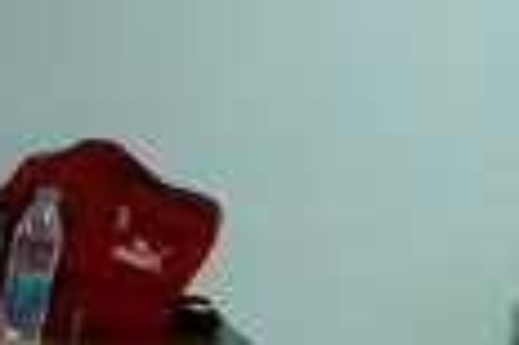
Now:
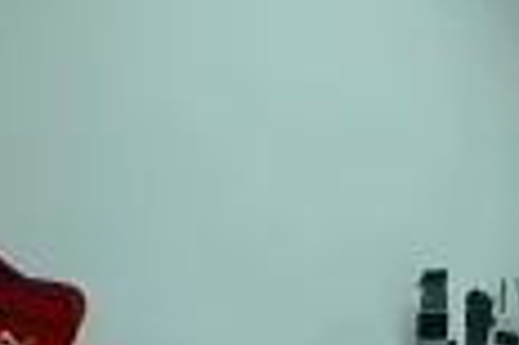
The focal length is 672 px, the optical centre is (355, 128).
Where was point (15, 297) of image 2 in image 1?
[150, 203]
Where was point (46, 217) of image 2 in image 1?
[185, 122]
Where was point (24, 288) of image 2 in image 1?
[160, 195]
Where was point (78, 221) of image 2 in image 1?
[217, 130]
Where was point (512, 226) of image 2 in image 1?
out of view
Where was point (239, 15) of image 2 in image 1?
out of view
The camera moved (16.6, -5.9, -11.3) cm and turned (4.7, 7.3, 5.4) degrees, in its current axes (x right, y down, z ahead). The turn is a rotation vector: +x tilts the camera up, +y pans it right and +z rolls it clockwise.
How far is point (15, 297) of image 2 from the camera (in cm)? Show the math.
Match in image 1: (150, 203)
Lens distortion: too large to triangulate
Estimated depth ~ 114.4 cm
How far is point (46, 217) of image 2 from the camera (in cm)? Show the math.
Match in image 1: (185, 122)
Lens distortion: too large to triangulate
Estimated depth ~ 136.3 cm
